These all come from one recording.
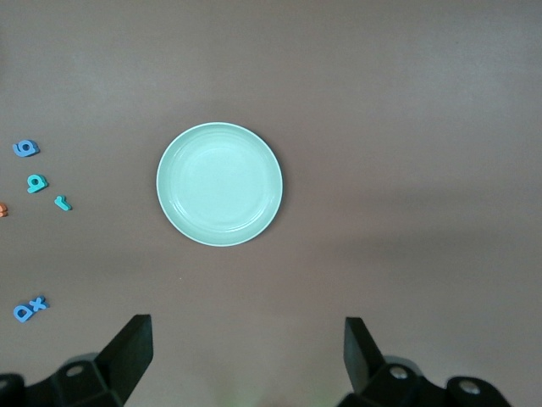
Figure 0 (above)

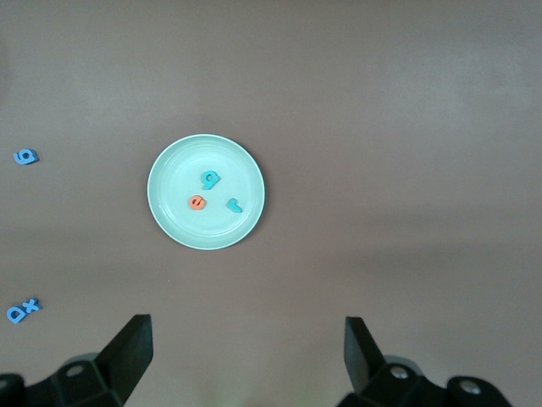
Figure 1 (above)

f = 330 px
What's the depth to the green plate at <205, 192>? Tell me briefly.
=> Approximately 57.5 cm.
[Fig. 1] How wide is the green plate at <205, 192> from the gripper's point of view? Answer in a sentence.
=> That'd be about 20.0 cm.
